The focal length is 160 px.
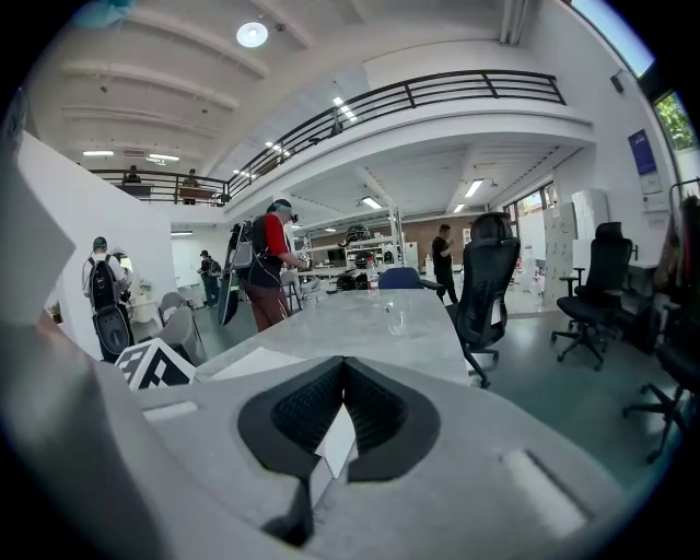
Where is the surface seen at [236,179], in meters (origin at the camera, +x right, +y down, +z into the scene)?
(-3.322, -2.911, 3.993)

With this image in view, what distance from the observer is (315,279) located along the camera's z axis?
3253mm

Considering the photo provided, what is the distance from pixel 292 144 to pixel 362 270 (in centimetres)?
310.9

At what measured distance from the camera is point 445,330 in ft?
1.507

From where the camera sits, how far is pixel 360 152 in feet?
6.596

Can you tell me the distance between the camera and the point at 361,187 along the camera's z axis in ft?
11.742

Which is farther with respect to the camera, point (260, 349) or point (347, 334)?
point (347, 334)

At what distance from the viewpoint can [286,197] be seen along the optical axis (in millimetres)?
3014

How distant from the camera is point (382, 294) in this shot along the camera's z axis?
3.273 feet

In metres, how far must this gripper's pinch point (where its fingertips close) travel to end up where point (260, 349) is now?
0.316

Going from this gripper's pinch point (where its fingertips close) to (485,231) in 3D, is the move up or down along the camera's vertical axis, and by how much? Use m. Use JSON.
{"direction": "up", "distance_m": 0.308}

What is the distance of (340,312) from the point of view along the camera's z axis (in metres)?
0.780

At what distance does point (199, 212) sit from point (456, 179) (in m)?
6.771

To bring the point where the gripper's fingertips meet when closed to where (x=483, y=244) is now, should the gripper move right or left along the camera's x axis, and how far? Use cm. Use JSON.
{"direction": "right", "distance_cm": 73.9}

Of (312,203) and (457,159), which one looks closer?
(457,159)

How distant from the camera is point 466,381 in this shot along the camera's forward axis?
10.04 inches

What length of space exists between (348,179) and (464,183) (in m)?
2.846

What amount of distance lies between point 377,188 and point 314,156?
5.691 feet

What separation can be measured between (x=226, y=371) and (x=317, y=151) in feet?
9.528

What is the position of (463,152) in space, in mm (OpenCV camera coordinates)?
(1984, -2143, 2101)

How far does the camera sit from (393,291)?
1.028 meters

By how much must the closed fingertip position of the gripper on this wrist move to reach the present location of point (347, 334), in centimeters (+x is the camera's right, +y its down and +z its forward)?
(0.5, 14.3, 44.2)

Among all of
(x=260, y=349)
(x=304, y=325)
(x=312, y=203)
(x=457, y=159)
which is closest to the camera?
(x=260, y=349)

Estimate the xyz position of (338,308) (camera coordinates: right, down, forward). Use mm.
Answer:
(-47, 162, 824)

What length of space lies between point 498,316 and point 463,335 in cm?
26.1

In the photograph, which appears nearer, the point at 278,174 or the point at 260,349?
the point at 260,349

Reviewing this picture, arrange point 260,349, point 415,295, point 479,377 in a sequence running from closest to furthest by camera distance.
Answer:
point 260,349 < point 415,295 < point 479,377
